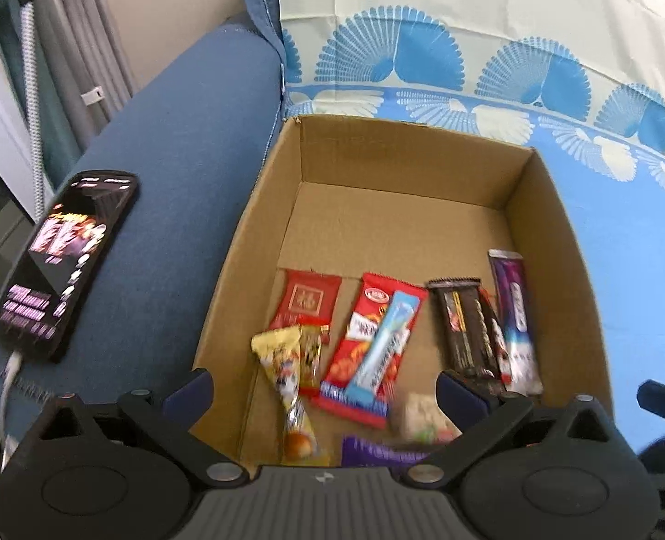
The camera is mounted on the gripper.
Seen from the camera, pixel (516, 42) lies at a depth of 18 inches.
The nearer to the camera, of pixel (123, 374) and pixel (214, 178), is pixel (123, 374).
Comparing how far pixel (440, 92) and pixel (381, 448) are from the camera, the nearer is pixel (381, 448).
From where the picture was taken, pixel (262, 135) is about 16 inches away.
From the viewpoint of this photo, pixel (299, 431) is 9 inches away.
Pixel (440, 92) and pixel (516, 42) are 7 inches apart.
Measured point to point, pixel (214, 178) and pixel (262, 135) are 6 inches apart.
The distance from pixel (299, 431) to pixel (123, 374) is 5 inches.
